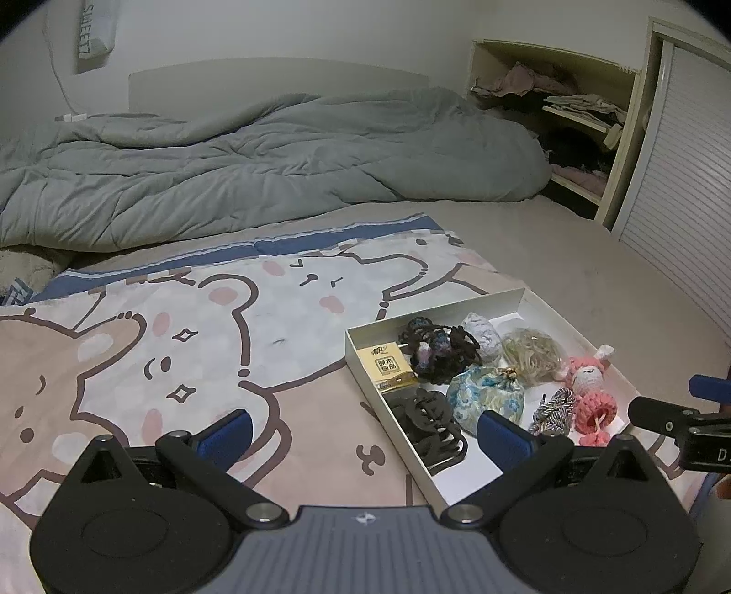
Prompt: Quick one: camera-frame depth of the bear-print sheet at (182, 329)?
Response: 42.3 centimetres

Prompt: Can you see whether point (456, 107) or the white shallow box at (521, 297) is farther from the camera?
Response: Point (456, 107)

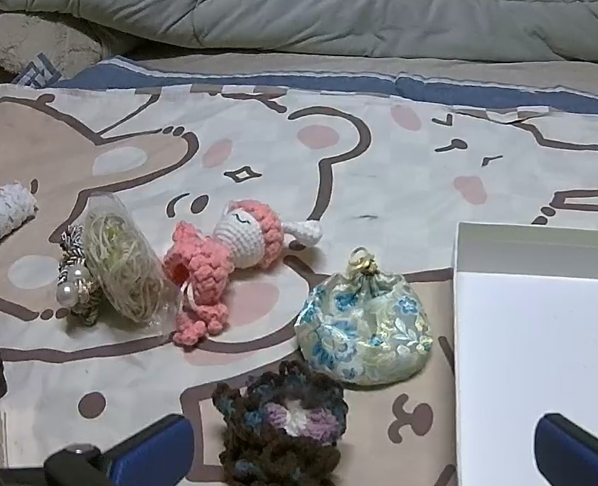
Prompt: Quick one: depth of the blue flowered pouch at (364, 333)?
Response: 33.5 centimetres

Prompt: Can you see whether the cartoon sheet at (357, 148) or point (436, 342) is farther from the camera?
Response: The cartoon sheet at (357, 148)

